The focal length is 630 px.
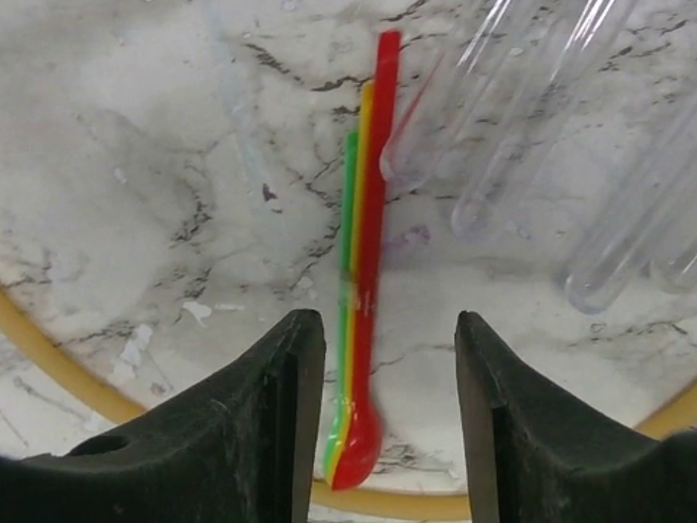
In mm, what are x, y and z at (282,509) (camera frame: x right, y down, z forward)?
(-10, 40, 104)

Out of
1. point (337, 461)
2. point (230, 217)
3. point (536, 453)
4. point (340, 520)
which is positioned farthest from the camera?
point (340, 520)

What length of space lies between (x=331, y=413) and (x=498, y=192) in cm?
9.1

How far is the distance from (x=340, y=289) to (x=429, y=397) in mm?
45

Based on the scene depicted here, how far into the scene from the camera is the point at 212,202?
0.165 meters

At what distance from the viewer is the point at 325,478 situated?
20.6 cm

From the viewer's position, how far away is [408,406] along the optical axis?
19.1 cm

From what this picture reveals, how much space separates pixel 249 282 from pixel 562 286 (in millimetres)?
84

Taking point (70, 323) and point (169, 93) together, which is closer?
point (169, 93)

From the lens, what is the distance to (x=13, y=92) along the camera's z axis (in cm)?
16.0

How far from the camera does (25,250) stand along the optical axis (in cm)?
18.7

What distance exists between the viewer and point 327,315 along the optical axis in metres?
0.178

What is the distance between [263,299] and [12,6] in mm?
92

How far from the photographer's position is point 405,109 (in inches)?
5.56

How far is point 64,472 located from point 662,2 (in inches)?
5.03

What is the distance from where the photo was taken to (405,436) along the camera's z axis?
0.198 metres

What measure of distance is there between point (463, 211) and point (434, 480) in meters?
0.100

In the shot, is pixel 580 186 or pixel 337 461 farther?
pixel 337 461

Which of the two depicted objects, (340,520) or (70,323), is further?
(340,520)

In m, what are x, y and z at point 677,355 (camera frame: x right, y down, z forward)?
(0.088, 0.025, 0.161)

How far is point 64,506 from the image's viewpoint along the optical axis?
0.157 feet

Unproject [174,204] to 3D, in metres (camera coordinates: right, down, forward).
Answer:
(-0.044, -0.015, 0.168)

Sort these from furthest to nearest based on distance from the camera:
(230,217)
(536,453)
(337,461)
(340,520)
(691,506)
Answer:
1. (340,520)
2. (337,461)
3. (230,217)
4. (536,453)
5. (691,506)
